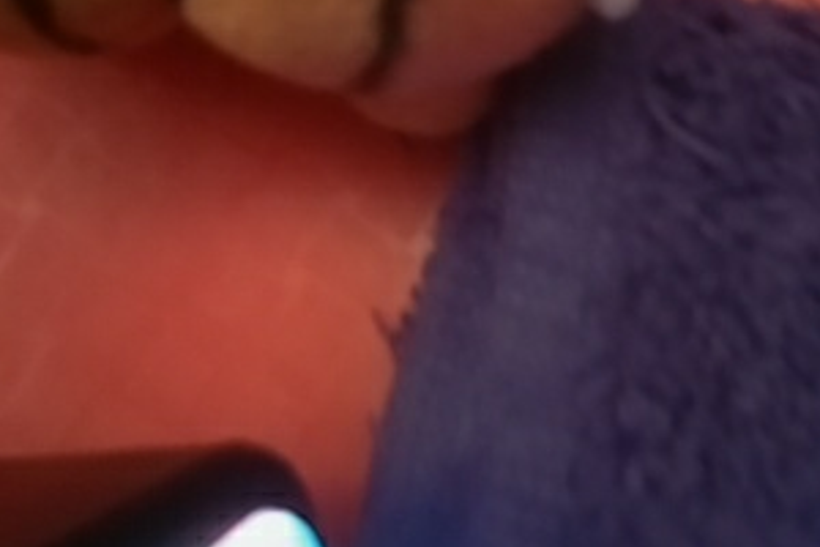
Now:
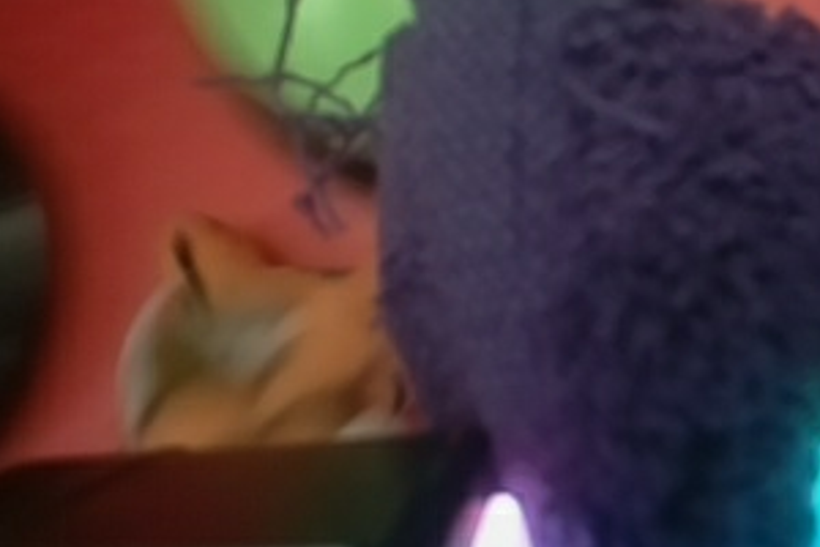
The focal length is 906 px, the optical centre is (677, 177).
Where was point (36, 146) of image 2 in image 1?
out of view
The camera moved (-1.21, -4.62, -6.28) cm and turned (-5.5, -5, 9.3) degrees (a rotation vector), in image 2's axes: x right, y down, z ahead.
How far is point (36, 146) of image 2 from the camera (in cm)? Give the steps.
In image 1: out of view, so can't triangulate
Depth by eye ≈ 15.9 cm
